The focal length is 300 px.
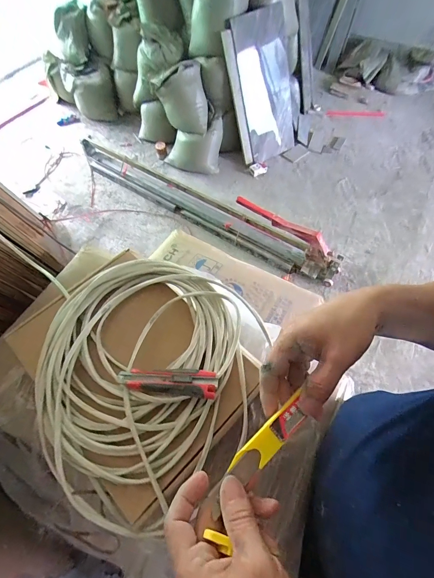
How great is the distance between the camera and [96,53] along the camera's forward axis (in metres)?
2.074

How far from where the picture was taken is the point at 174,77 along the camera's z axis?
1.616 meters

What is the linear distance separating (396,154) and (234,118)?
3.968 feet

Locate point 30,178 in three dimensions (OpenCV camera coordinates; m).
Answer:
(-1.196, -0.712, 1.951)

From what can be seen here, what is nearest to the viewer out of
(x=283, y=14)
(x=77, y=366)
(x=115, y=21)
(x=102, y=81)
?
(x=77, y=366)

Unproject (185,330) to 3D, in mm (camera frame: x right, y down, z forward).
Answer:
(-62, 83, 604)

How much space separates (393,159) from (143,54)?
5.754 feet

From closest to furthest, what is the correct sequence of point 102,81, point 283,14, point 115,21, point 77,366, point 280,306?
point 77,366 < point 280,306 < point 283,14 < point 115,21 < point 102,81

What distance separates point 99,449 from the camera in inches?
15.63

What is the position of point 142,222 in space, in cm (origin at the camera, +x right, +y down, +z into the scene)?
(-44.1, -39.8, 180.7)

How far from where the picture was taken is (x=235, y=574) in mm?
209

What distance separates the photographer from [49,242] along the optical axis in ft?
5.727

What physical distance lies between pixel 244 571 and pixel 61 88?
9.351 feet

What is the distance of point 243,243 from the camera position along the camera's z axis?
1722 millimetres

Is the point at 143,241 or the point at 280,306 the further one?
the point at 143,241

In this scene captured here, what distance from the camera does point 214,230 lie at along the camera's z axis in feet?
5.860

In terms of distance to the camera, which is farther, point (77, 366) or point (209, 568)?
point (77, 366)

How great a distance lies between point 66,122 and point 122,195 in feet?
3.131

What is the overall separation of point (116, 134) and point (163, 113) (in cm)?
55.8

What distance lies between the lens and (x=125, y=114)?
2.263 meters

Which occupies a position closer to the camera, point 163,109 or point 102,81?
point 163,109

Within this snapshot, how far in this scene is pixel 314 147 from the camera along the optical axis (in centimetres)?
225.2

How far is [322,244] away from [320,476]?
1.207m
